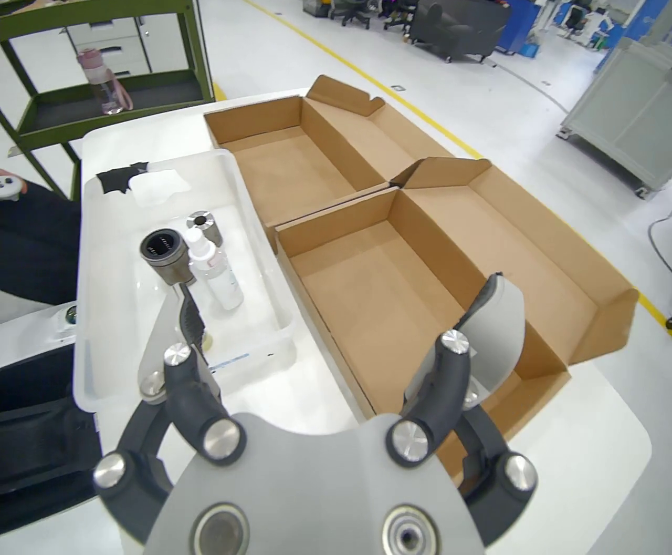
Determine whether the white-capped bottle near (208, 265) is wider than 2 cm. yes
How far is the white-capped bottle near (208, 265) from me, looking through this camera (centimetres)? approximately 25.3 cm
